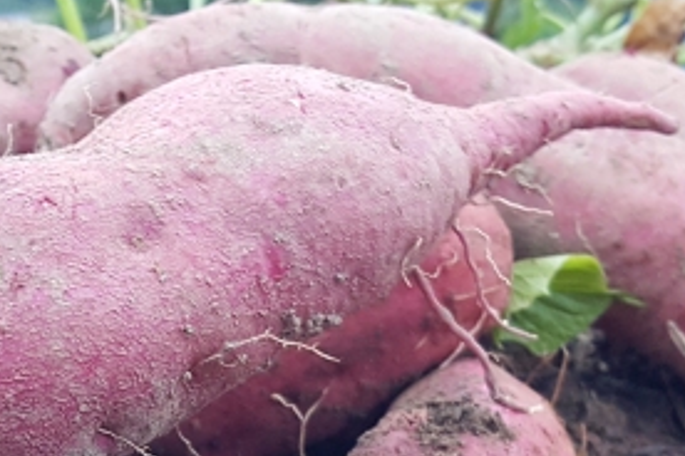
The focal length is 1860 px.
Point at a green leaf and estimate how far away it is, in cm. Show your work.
Location: (557, 301)
Endpoints: (497, 338), (604, 271)
Span in pixels = sqrt((604 - 497)^2 + (338 - 271)^2) = 126 px
Real span: about 2.7 cm
Distance = focal length * real span / span in pixels = 1860 * 2.7 / 126 = 39.9 cm
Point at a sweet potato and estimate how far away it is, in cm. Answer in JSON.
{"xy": [591, 199], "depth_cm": 41.7}
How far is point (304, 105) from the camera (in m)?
0.346
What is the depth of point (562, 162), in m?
0.421
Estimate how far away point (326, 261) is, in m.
0.340
